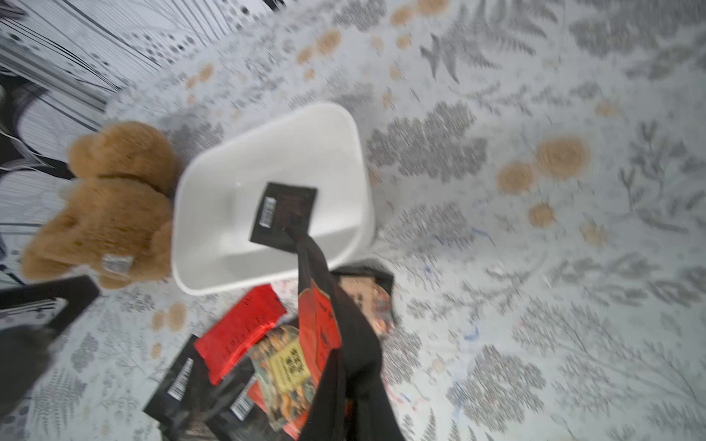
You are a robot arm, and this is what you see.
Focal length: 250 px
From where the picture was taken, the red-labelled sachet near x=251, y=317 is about 28.1 cm away.
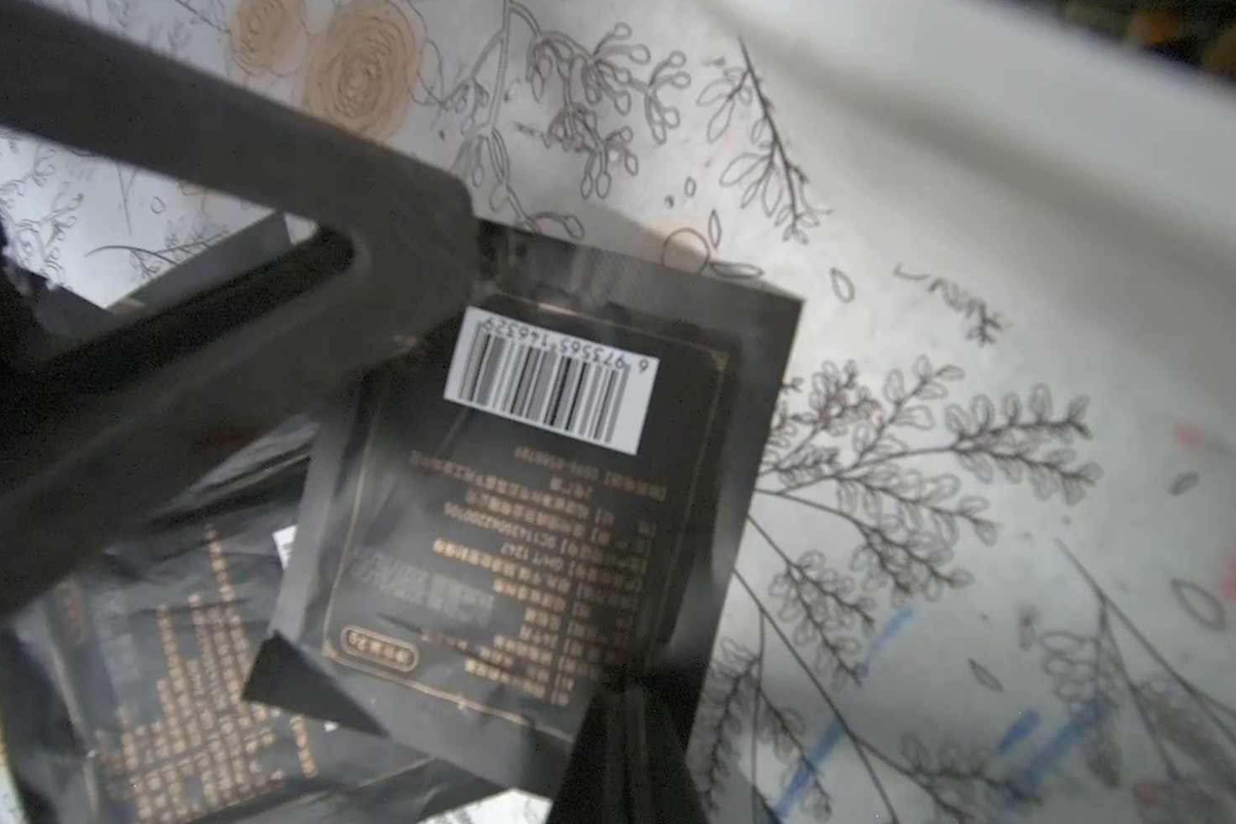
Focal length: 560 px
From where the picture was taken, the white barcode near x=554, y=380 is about 9.8 cm away.
